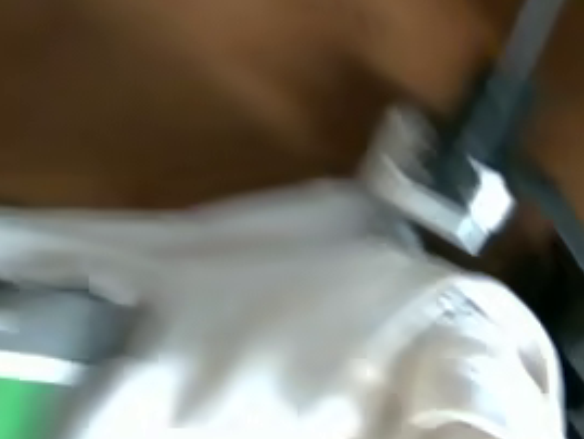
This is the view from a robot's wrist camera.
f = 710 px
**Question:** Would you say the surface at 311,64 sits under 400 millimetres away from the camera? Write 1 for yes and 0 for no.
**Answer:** 1

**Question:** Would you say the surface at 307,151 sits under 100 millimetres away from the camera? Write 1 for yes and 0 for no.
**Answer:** 0

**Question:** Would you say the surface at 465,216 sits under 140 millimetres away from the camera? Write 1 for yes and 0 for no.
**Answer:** 0

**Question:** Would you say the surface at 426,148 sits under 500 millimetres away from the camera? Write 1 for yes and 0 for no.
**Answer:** 1

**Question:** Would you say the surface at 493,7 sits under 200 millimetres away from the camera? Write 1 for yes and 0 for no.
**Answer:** 0

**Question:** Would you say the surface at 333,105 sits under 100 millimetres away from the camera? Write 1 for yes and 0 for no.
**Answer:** 0

